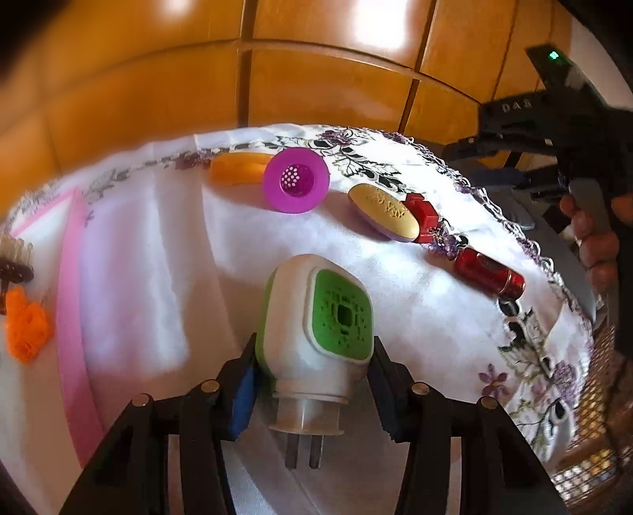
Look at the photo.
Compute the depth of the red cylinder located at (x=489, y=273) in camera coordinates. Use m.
approx. 0.166 m
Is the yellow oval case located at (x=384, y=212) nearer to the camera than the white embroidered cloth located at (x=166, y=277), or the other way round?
the white embroidered cloth
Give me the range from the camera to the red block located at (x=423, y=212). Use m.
approx. 0.187 m
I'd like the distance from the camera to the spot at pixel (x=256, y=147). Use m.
approx. 0.278 m
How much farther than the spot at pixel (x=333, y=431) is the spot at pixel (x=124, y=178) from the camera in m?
approx. 0.125 m
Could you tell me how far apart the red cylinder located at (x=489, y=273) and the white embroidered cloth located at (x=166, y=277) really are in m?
approx. 0.243 m
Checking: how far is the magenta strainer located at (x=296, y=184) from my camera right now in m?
approx. 0.196 m
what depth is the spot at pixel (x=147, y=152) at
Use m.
approx. 0.255 m
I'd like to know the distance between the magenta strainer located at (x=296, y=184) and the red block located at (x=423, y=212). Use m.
approx. 0.111 m
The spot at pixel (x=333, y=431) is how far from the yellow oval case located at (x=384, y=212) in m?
approx. 0.162 m
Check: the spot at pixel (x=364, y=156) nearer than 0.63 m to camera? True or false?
true
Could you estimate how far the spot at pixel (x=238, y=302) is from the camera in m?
approx. 0.136 m
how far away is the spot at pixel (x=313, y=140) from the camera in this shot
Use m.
approx. 0.319 m
